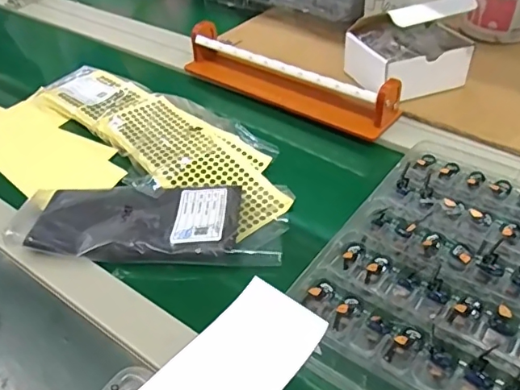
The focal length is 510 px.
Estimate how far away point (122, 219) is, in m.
0.471
